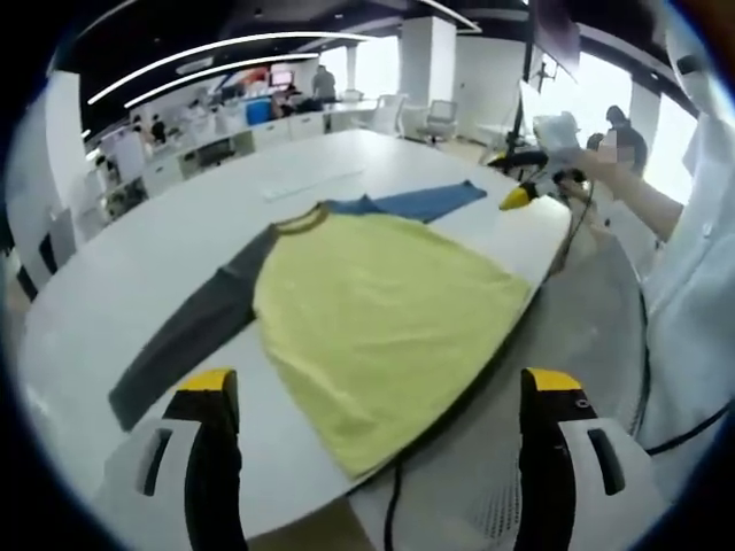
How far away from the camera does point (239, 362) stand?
0.824 ft

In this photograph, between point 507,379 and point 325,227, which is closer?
point 507,379

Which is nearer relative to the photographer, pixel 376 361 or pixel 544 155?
pixel 376 361

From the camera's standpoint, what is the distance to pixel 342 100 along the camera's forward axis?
4.075 m

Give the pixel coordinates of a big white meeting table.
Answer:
(138, 276)

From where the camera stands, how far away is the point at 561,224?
1.738ft

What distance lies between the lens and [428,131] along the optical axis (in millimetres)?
3252

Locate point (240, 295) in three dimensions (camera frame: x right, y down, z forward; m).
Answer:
(-0.208, 0.039, 0.329)

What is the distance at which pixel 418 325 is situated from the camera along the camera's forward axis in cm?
30.3

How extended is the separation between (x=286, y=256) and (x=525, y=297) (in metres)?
0.400

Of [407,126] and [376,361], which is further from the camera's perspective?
[407,126]

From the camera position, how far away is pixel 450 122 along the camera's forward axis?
318.4 centimetres

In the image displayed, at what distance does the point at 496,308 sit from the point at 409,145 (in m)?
0.895

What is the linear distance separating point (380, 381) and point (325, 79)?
5.386 m

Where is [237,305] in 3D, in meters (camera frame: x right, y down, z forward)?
(-0.205, 0.053, 0.313)

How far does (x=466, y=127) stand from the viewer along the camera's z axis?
440.2cm

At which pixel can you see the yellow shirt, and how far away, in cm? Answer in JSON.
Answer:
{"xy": [385, 316], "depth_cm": 31.3}

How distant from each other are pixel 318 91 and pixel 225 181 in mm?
4629

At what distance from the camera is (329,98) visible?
13.025 ft
